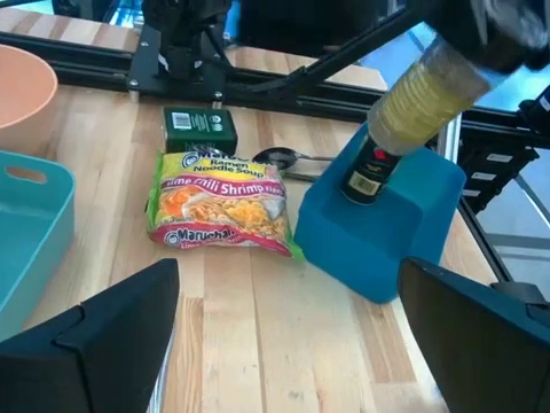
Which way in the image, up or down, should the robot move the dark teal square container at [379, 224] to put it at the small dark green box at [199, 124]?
Up.
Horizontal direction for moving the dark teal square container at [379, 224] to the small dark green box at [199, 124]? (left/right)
Left.
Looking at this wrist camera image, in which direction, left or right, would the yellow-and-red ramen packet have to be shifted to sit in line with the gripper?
Right.
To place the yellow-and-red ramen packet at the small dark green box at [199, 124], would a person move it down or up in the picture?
Up.
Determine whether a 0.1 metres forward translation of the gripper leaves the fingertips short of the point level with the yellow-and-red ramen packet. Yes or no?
Yes.
